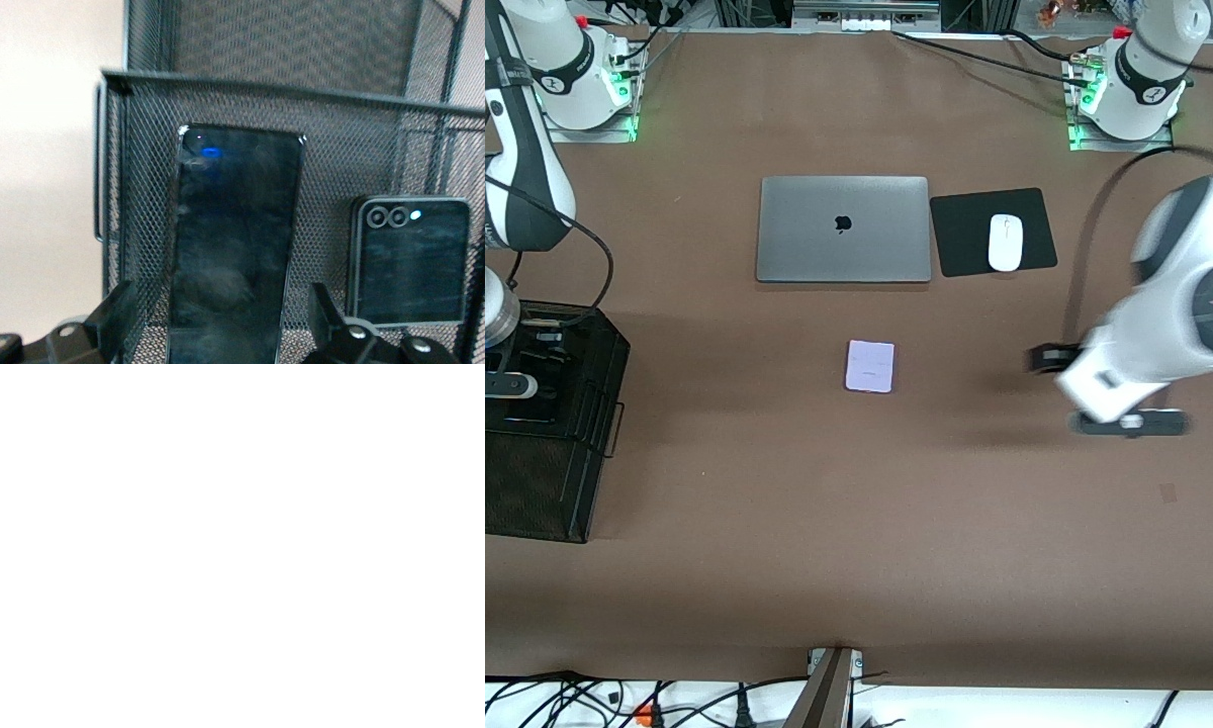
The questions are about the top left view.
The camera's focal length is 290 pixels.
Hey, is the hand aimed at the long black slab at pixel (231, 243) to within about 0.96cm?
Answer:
no
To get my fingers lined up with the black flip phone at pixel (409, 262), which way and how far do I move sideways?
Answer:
11.2cm to the right
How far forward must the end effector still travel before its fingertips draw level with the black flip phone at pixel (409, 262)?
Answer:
1.4cm
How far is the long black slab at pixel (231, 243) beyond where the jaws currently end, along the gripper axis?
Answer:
1.1cm
